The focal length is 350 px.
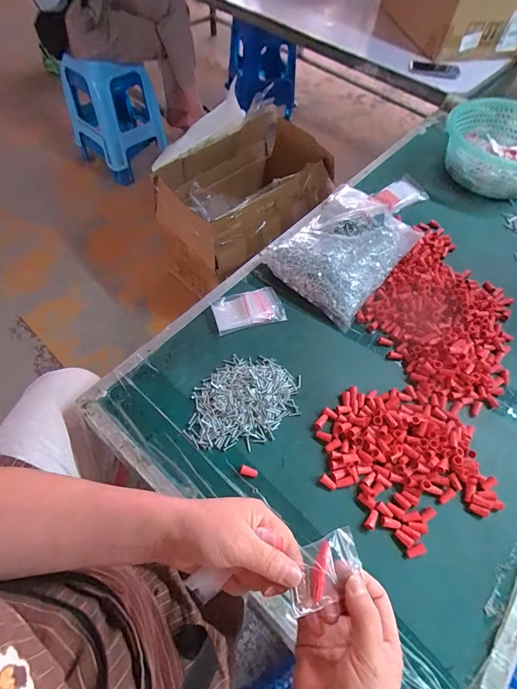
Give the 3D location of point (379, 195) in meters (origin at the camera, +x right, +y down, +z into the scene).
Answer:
(0.268, -0.329, 0.774)

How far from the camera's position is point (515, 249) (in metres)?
0.724

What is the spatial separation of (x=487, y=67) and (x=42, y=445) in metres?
1.671

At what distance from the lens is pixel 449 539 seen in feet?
1.448

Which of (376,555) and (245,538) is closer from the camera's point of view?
(245,538)

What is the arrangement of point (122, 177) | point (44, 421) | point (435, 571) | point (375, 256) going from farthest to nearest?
point (122, 177) → point (375, 256) → point (44, 421) → point (435, 571)

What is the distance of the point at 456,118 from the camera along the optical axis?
0.811 m

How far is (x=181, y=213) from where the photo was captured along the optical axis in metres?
1.336

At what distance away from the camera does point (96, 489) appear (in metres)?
0.305

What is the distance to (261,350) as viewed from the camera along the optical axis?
0.564 m

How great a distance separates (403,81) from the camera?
118.3 cm

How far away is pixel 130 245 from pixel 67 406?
49.79 inches

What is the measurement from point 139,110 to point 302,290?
1933 millimetres

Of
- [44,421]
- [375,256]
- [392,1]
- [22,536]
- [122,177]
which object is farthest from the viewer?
[122,177]

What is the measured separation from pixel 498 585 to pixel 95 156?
2243 mm

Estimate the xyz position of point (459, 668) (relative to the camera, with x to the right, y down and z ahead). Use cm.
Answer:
(21.3, 34.4, 37.2)

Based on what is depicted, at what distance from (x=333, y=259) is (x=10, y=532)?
21.62 inches

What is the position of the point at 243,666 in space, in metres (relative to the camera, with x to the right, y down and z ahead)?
(-0.042, 0.879, 0.955)

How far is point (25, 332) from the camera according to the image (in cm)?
140.8

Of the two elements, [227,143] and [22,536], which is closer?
[22,536]

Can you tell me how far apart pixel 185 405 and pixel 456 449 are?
0.384m

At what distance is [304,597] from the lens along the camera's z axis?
0.277 metres
